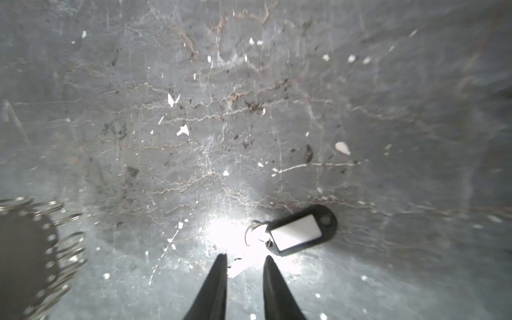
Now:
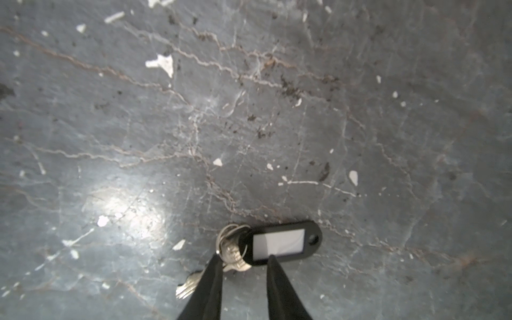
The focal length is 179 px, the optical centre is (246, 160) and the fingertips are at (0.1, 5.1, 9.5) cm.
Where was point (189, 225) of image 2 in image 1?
[222, 220]
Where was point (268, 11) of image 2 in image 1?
[223, 71]
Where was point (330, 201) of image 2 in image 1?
[327, 177]
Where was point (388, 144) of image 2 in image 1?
[369, 102]
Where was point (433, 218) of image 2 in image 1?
[506, 158]
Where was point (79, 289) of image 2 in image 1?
[180, 268]
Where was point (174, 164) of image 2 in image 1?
[203, 183]
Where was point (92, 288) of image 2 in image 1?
[185, 268]
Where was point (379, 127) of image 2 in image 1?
[348, 93]
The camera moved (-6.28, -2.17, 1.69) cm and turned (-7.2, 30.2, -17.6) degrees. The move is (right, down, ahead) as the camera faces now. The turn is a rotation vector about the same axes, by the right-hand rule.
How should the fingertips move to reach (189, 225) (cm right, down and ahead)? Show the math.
Match in image 1: (222, 220)
Lens distortion: small
Without the rotation = (222, 220) rotated by (7.2, -30.2, 17.6) degrees = (92, 179)
Disparity in x = 92 - 189 = -97 px
Pixels from centre = 92 - 246 = -154 px
Depth = (focal length * move right - pixels from centre * move ahead) / disparity = (179 * (-6.28) - (-154) * 1.69) / (-97) = (-1124.12 - (-260.26)) / (-97) = -863.86 / (-97) = 8.9 cm
Right of the camera ≈ -2.8 cm
Down from the camera ≈ 3.0 cm
From the fingertips = (right, down, depth) - fingertips = (-2.8, 3.0, 8.9) - (0.1, 5.1, 9.5) = (-2.9, -2.1, -0.6) cm
Between the fingers? no
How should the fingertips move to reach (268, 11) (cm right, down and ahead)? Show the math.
Match in image 1: (223, 71)
Lens distortion: small
Without the rotation = (223, 71) rotated by (7.2, -30.2, 17.6) degrees = (148, -2)
Disparity in x = 148 - 268 = -120 px
Pixels from centre = 148 - 246 = -98 px
Depth = (focal length * move right - pixels from centre * move ahead) / disparity = (179 * (-6.28) - (-98) * 1.69) / (-120) = (-1124.12 - (-165.62)) / (-120) = -958.5 / (-120) = 8.0 cm
Right of the camera ≈ 1.0 cm
Down from the camera ≈ -6.2 cm
From the fingertips = (right, down, depth) - fingertips = (1.0, -6.2, 8.0) - (0.1, 5.1, 9.5) = (0.9, -11.3, -1.5) cm
Between the fingers? no
